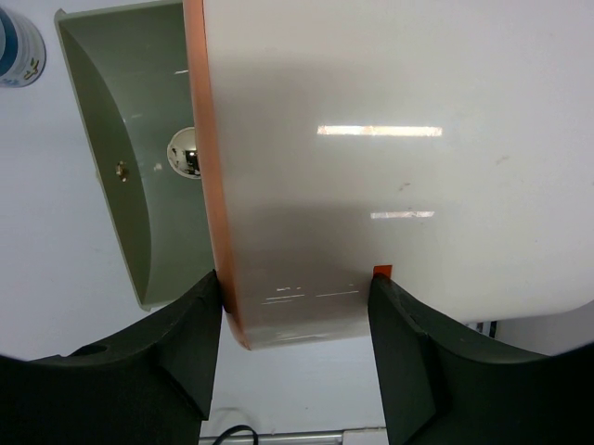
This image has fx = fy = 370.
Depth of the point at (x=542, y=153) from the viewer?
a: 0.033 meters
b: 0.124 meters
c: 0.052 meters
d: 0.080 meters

b: 0.124 meters

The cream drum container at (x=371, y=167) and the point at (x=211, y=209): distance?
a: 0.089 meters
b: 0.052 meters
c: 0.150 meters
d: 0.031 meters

b: 0.052 meters

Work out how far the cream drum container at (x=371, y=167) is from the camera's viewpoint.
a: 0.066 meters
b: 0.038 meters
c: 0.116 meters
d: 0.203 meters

c: 0.116 meters

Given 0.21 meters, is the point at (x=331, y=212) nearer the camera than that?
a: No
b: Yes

b: Yes

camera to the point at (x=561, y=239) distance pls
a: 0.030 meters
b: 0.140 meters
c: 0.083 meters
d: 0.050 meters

b: 0.140 meters

